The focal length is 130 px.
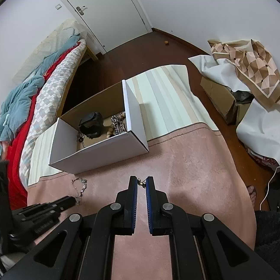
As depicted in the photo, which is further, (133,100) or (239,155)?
(239,155)

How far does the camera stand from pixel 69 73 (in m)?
0.843

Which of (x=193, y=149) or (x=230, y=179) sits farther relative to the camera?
(x=193, y=149)

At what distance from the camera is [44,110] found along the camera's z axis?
53.4cm

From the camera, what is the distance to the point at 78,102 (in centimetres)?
131.2

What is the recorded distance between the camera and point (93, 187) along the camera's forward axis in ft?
0.747

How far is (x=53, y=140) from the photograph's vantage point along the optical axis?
0.233m

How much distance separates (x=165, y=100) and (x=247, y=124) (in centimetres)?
45.8

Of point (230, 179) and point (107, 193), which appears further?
point (107, 193)

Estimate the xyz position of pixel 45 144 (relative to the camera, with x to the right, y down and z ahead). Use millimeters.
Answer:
(-334, 11, 384)

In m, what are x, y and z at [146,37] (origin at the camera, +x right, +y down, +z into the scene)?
(0.102, -1.587, 1.599)

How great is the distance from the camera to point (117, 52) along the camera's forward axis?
5.373 ft

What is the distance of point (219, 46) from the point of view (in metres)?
0.502

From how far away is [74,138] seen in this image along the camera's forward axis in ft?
0.975

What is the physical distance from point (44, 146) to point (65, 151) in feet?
0.726

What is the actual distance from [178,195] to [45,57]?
241.9 cm

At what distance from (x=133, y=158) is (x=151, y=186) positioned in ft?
0.408
